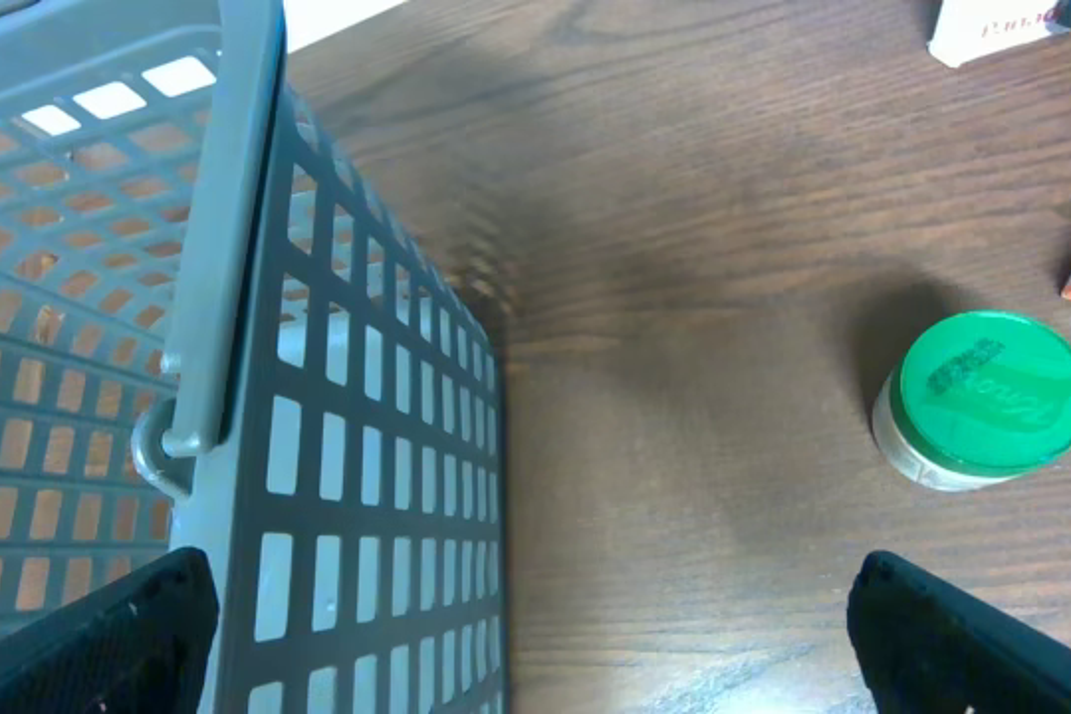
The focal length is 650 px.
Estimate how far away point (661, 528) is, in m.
0.361
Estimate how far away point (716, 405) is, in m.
0.369
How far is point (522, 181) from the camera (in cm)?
45.6
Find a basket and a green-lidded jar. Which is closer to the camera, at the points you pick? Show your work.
Basket: at (197, 369), depth ≈ 12.9 cm
Green-lidded jar: at (986, 399), depth ≈ 25.1 cm
Depths: 12.9 < 25.1
Answer: basket
